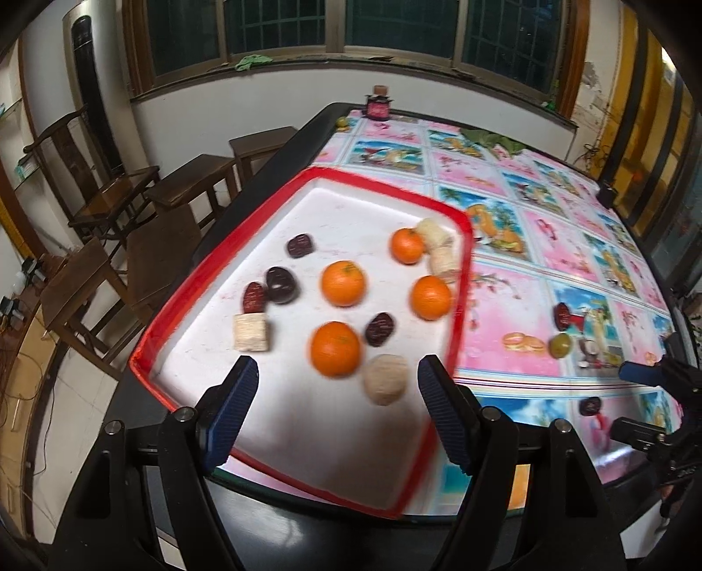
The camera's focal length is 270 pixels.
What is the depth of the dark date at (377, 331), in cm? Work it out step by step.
Actual size ~ 2.6 cm
Opposite edges: (368, 343), (390, 316)
Size in pixels = sqrt((390 - 368)**2 + (343 - 316)**2) = 35 px
Distance from the camera = focal length * actual size / size in pixels = 270 * 2.6 / 35 = 20.1 cm
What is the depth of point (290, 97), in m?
1.154
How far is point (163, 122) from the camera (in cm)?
124.6
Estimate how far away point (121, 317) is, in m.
1.020
